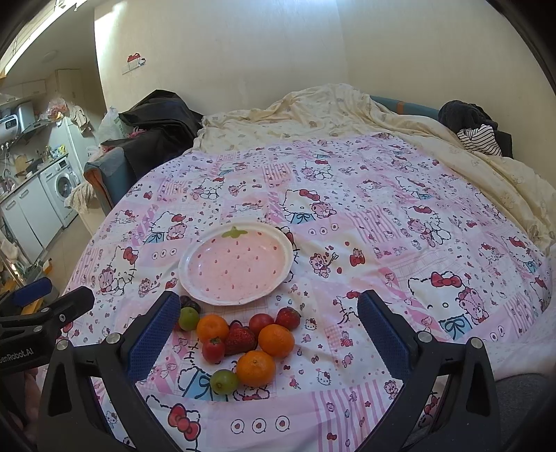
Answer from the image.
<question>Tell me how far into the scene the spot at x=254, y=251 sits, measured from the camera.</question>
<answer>It's 39.6 cm away.</answer>
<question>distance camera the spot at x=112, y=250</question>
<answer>Somewhere near 38.3 cm.</answer>
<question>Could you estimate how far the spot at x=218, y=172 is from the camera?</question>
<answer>Close to 68.9 cm.</answer>
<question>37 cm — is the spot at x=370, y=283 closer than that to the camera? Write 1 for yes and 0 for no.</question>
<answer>1</answer>
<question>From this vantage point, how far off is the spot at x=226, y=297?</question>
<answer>It's 31.4 cm away.</answer>
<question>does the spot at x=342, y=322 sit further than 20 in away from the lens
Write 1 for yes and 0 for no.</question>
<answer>0</answer>
